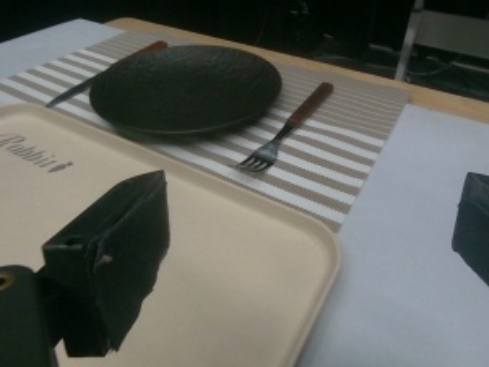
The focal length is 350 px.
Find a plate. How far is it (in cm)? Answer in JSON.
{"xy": [194, 88], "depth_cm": 41.5}
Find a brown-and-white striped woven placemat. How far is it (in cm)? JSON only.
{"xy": [312, 181], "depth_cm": 30.8}
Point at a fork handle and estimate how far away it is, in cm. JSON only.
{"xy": [317, 96], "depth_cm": 40.3}
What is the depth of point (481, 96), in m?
1.760
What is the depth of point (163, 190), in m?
0.086
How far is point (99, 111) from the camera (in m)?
0.345
